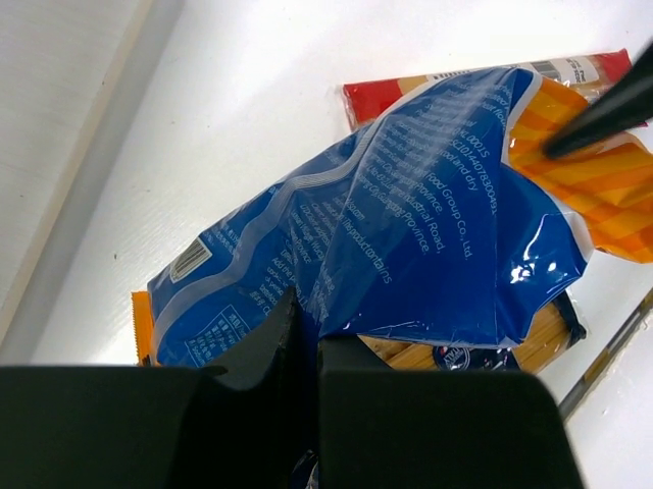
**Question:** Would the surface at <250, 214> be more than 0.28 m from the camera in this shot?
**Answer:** no

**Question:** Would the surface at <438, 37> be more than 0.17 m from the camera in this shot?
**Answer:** yes

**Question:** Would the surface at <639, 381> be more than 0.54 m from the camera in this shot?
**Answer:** no

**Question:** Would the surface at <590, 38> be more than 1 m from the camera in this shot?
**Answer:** no

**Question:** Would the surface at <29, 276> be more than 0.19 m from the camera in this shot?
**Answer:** yes

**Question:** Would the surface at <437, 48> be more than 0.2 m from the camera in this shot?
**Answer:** yes

